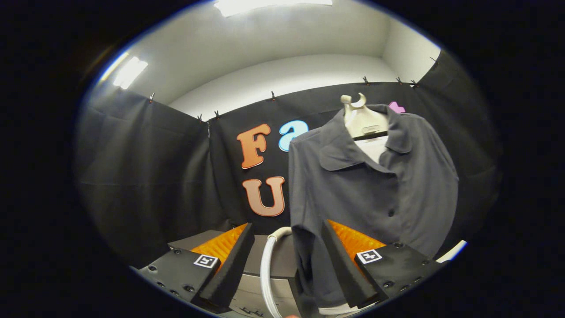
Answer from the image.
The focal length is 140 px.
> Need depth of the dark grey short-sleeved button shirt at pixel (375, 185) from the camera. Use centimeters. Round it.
26 cm
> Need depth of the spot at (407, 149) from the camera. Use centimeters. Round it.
25 cm
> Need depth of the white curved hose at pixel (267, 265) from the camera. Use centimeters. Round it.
31 cm
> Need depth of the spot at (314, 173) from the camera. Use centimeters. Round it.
31 cm
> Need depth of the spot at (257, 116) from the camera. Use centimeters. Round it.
112 cm
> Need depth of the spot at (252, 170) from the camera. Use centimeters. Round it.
104 cm
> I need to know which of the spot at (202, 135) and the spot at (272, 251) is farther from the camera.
The spot at (202, 135)
